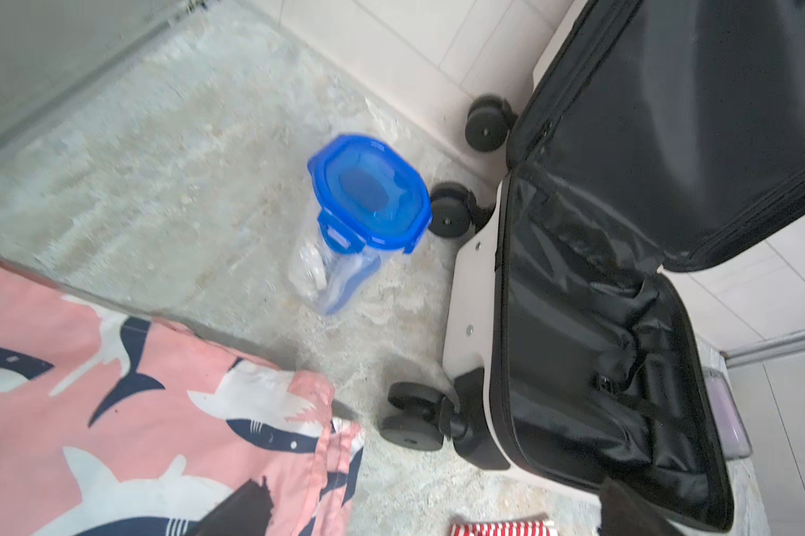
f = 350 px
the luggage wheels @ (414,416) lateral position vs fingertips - 1.4 cm left
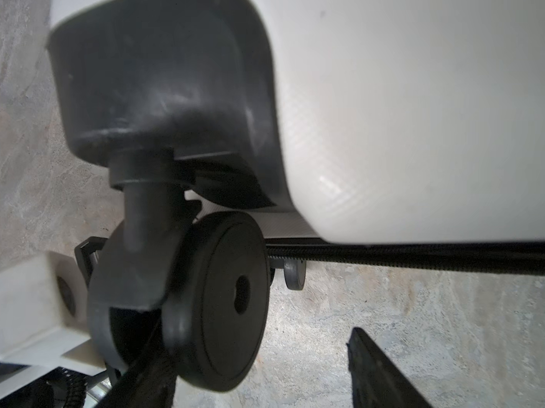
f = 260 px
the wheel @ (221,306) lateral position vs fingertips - 1.1 cm left
